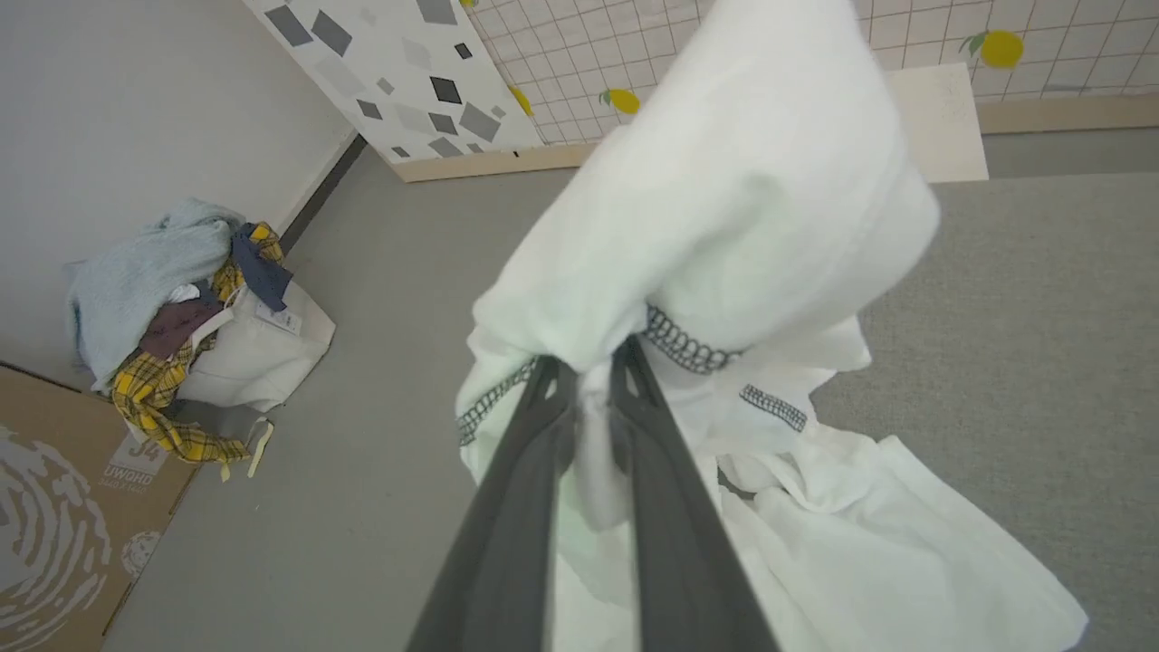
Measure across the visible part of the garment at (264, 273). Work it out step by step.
Physical span ≈ 19.5 cm
Edge pixels: (242, 227), (282, 309)
Span in the image = √((282 - 242)² + (309 - 227)²) = 91 px
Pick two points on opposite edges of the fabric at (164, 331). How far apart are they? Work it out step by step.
Physical span ≈ 13.4 cm
Edge pixels: (144, 351), (200, 299)
Span in the image = √((200 - 144)² + (351 - 299)²) = 76 px
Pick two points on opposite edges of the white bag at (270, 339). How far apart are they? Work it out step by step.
Physical span ≈ 31.6 cm
Edge pixels: (230, 406), (302, 290)
Span in the image = √((302 - 230)² + (406 - 290)²) = 137 px
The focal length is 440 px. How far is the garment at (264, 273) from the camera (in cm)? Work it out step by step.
Distance = focal length · physical span / span in the image = 440 · 19.5 / 91 = 94.3 cm
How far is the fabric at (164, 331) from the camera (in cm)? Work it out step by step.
Distance = focal length · physical span / span in the image = 440 · 13.4 / 76 = 77.6 cm
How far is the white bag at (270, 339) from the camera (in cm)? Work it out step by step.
Distance = focal length · physical span / span in the image = 440 · 31.6 / 137 = 101.5 cm
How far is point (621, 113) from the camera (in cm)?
90.0
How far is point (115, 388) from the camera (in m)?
0.796
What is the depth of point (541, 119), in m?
0.974
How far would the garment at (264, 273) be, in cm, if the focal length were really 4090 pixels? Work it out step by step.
Distance = focal length · physical span / span in the image = 4090 · 19.5 / 91 = 876.4 cm
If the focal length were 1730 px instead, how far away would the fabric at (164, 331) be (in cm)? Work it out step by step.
Distance = focal length · physical span / span in the image = 1730 · 13.4 / 76 = 305.0 cm
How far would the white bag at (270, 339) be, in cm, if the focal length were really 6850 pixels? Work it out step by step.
Distance = focal length · physical span / span in the image = 6850 · 31.6 / 137 = 1580.0 cm
